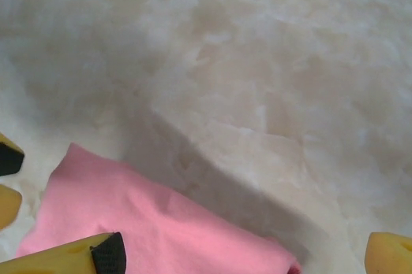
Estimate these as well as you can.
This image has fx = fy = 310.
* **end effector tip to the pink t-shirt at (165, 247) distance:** 12.5 cm.
